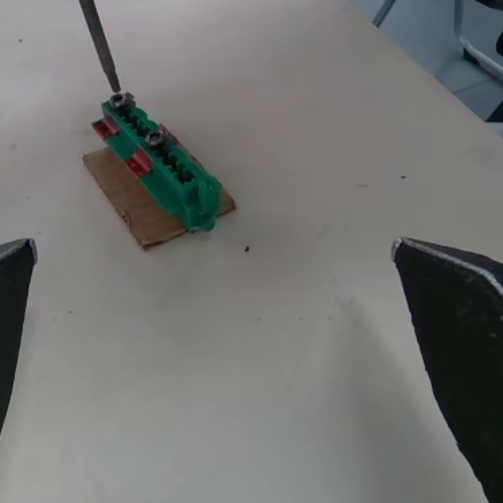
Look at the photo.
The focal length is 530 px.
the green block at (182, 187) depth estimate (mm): 127
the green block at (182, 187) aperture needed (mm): 14
